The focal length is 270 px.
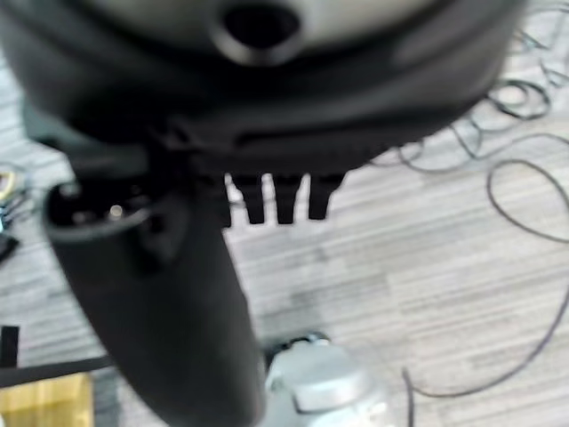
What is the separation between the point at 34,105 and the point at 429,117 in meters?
0.071

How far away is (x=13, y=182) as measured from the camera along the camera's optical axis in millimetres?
793

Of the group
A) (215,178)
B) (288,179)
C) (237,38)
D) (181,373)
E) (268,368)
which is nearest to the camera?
(237,38)

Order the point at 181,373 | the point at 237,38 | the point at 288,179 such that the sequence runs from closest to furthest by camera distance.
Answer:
the point at 237,38, the point at 181,373, the point at 288,179

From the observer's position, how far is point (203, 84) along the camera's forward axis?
0.140ft

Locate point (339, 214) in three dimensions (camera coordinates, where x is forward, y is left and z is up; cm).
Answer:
(65.8, -13.7, 1.7)

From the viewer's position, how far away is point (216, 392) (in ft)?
0.226

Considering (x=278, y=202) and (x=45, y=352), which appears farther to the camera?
(x=45, y=352)

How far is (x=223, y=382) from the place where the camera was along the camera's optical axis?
0.225 ft

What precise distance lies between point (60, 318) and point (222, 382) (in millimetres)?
831

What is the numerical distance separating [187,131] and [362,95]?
1.24 inches

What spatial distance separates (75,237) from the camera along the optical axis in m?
0.044

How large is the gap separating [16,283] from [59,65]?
0.990 metres

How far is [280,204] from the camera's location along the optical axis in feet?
0.505

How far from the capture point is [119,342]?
5.6cm

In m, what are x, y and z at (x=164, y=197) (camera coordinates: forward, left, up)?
(0.051, 0.022, 0.005)

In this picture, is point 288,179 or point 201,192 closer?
point 201,192

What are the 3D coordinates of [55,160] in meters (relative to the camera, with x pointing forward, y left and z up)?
(0.816, 0.693, 0.186)

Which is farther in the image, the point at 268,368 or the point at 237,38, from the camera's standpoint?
the point at 268,368

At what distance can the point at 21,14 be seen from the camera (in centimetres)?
3.6

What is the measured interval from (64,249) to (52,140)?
2.0 cm

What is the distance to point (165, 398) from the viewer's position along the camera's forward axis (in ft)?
0.215

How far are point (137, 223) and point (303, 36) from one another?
40 millimetres
